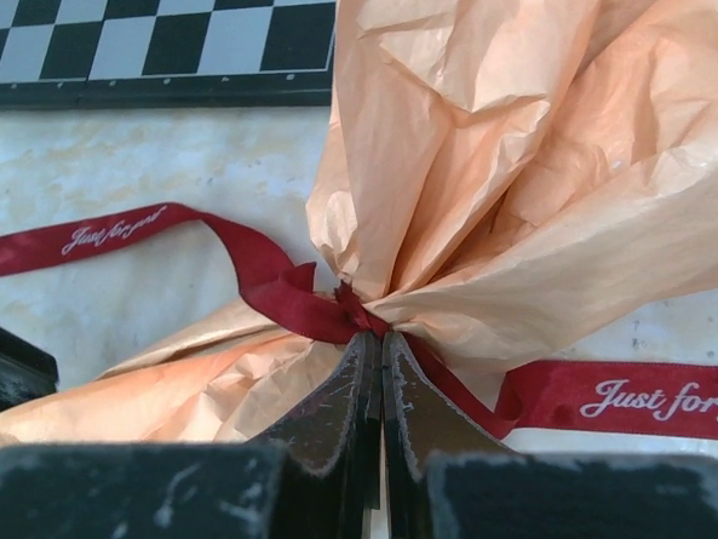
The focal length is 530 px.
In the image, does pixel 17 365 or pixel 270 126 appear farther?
pixel 270 126

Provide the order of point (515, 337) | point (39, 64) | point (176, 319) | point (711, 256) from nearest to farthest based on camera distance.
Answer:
point (711, 256) → point (515, 337) → point (176, 319) → point (39, 64)

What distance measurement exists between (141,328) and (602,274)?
0.727 feet

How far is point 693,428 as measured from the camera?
6.83 inches

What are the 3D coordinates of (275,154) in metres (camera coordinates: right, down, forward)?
(-0.041, -0.057, 0.262)

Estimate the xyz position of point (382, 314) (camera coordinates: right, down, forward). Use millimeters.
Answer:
(6, 12, 143)

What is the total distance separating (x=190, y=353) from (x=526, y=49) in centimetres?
14.7

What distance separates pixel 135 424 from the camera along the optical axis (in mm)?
178

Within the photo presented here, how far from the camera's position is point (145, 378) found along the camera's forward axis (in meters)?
0.18

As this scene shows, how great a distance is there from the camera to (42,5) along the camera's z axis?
0.32 m

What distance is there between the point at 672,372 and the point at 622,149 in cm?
9.3

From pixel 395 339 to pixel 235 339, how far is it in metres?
0.07

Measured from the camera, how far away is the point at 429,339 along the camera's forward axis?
0.481 feet

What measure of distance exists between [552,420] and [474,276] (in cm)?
9.1

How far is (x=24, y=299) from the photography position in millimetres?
300

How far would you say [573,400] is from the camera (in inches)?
7.45

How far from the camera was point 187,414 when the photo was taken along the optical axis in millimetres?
168

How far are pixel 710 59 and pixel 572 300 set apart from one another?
0.220 feet

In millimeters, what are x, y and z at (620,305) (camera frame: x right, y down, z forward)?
(69, 10, 133)

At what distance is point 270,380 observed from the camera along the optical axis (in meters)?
0.15

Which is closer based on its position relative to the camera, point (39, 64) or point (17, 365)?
point (17, 365)

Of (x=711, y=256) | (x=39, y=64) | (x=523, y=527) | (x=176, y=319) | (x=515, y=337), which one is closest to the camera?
(x=523, y=527)

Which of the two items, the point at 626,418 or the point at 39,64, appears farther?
the point at 39,64
